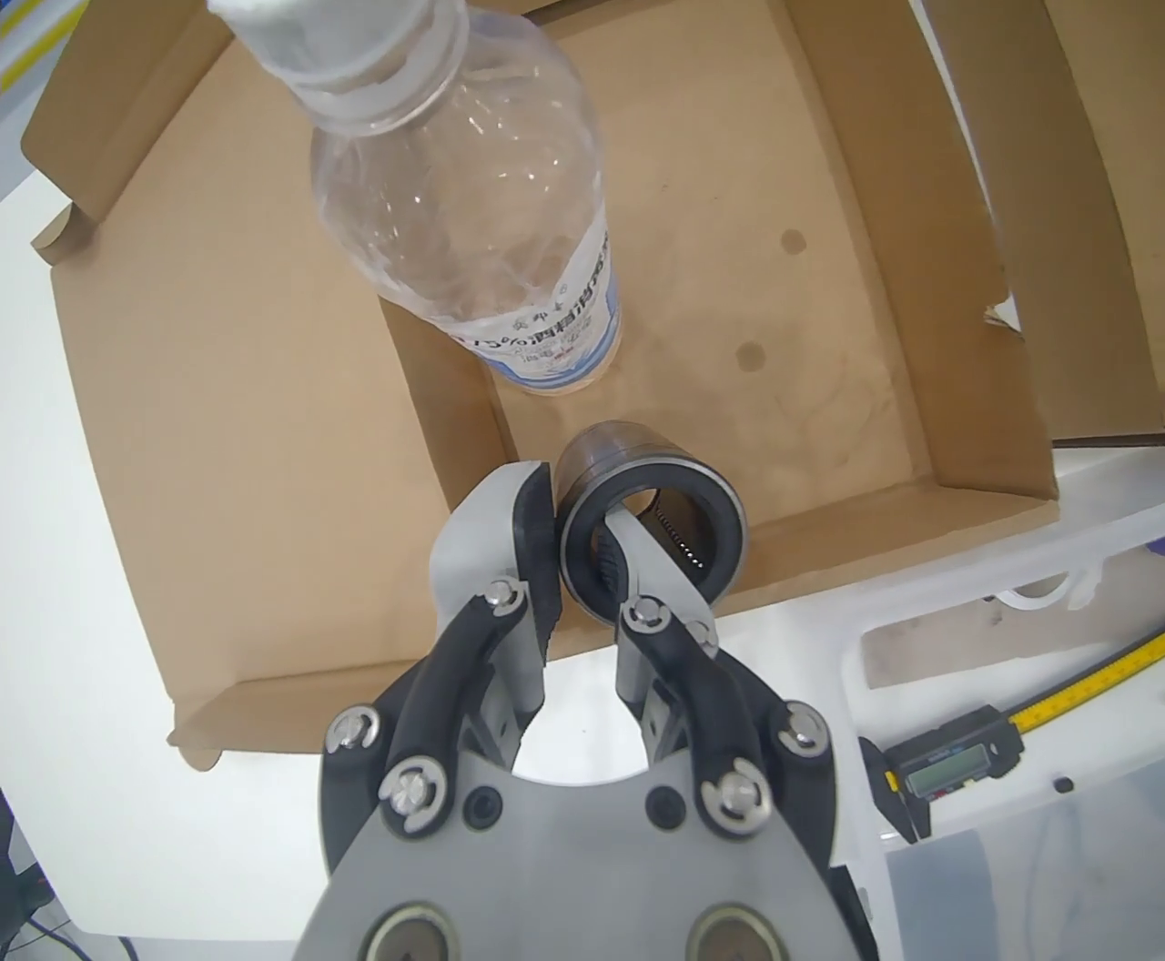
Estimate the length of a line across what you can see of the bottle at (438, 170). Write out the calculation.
True span ≈ 6.1 cm
Edges: (328, 229), (585, 93)
Span in pixels = √((585 − 328)² + (229 − 93)²) = 291 px
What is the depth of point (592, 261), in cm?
11.4
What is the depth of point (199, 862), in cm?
29.7
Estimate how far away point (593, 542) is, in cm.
12.9
